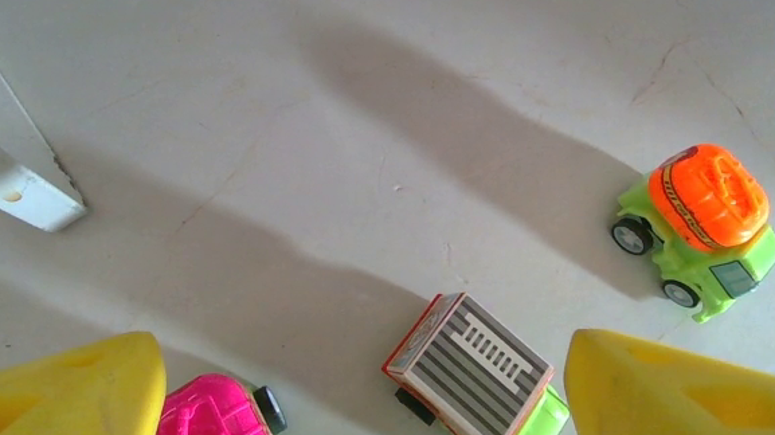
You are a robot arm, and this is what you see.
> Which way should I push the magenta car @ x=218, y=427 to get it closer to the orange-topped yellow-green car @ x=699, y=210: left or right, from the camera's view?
right
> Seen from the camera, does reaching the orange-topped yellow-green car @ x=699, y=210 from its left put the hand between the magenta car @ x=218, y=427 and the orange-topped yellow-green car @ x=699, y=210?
yes
